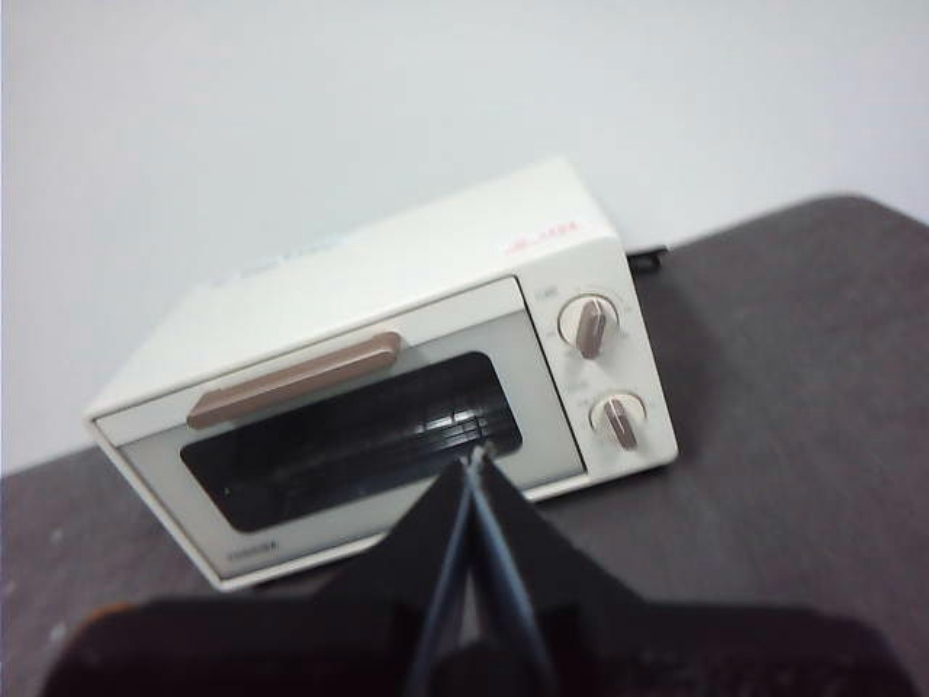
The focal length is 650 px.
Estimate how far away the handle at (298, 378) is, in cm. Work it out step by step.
Real size ≈ 13.4 cm
Edge pixels: (188, 416), (400, 344)
Size in pixels = sqrt((400 - 188)^2 + (416 - 344)^2) = 224 px
Depth = focal length * real size / size in pixels = 650 * 13.4 / 224 = 38.9 cm
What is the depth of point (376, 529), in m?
0.479
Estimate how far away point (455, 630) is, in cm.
11.0
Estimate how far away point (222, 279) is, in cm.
58.2
